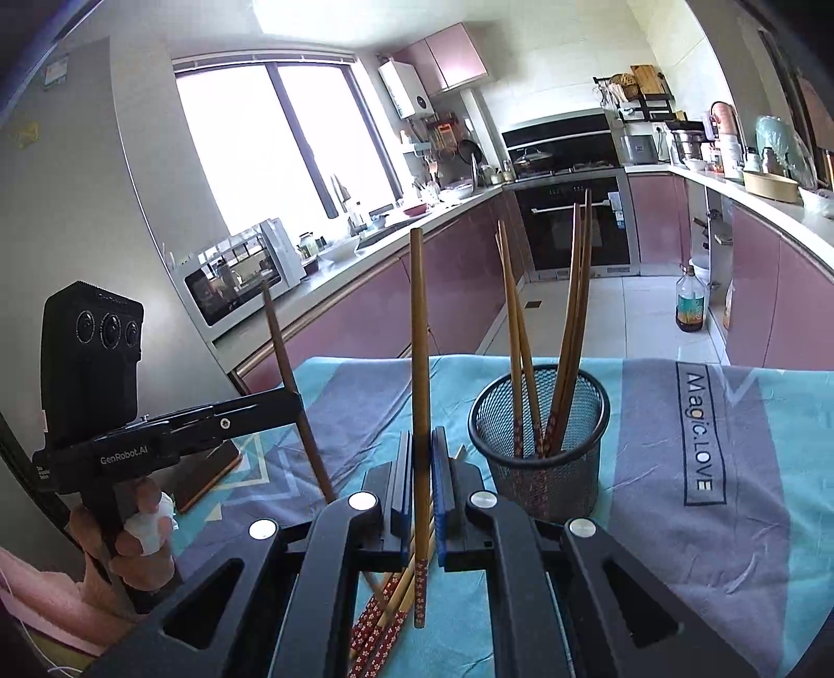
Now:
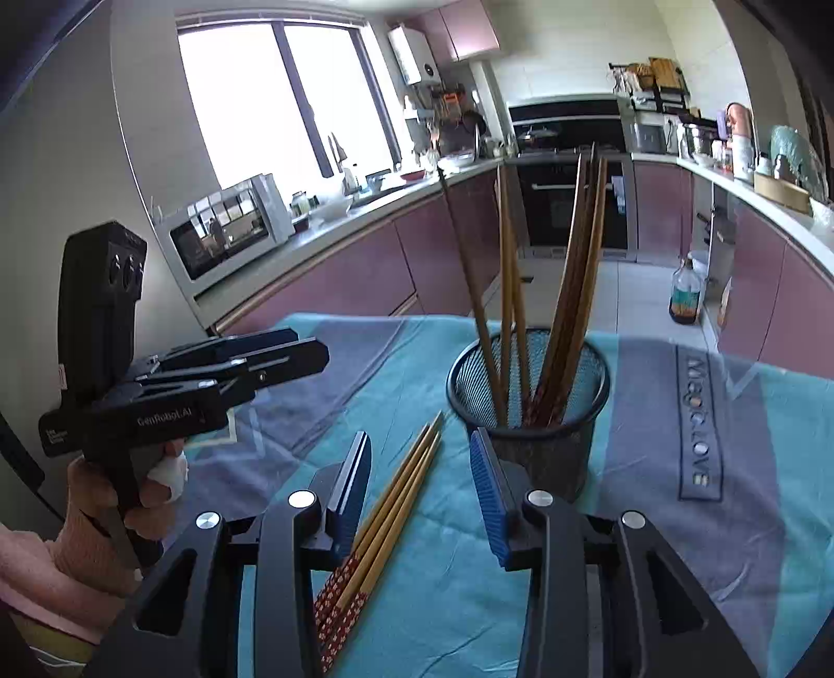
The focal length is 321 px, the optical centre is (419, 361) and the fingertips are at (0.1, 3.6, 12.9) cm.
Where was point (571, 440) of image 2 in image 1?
[579, 463]
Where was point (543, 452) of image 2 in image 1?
[553, 476]
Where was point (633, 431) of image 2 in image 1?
[639, 447]
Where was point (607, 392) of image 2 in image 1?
[607, 417]
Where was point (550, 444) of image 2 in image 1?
[560, 469]
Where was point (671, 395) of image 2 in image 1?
[674, 410]
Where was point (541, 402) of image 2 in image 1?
[553, 432]
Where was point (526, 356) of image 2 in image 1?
[534, 391]
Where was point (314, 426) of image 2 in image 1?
[345, 465]
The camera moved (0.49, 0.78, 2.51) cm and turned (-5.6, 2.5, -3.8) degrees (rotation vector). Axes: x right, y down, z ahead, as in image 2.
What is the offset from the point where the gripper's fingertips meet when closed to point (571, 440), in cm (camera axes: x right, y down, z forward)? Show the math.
Match in image 1: (579, 463)
Lens distortion: too large to triangulate
Depth ~ 13.1 cm
Right of the camera ~ 6.9 cm
Down from the camera ~ 3.6 cm
Offset = (right, down, depth) - fingertips = (6.9, 3.6, 13.1) - (0.1, 3.6, 12.9) = (6.8, 0.0, 0.2) cm
Would the fingertips close on that exact spot? no
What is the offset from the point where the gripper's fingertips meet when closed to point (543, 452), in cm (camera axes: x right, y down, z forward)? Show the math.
Match in image 1: (553, 476)
Lens distortion: too large to triangulate
Depth ~ 13.3 cm
Right of the camera ~ 5.6 cm
Down from the camera ~ 4.1 cm
Offset = (right, down, depth) - fingertips = (5.6, 4.1, 13.3) - (0.1, 3.6, 12.9) = (5.5, 0.5, 0.4) cm
Would the fingertips close on that exact spot? no
